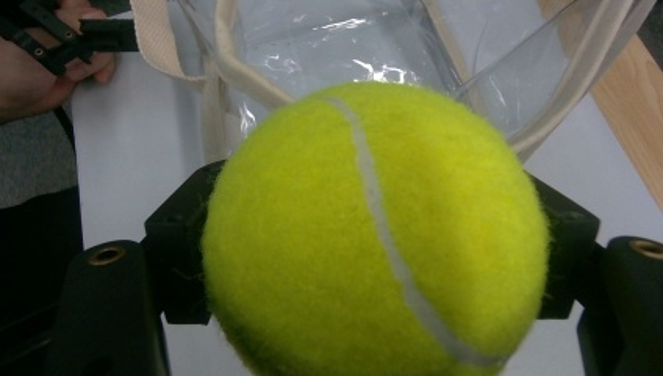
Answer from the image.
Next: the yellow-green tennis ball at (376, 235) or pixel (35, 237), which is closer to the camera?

the yellow-green tennis ball at (376, 235)

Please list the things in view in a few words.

Tennis ball, black gripper jaws, clear bag, white surface, part of a hand

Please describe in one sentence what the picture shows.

A tennis ball is held between the black jaws of a gripper, with a clear plastic bag on a white surface behind it.

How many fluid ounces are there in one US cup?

There are eight US fluid ounces in one US cup.

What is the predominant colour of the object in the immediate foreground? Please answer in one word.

Yellow

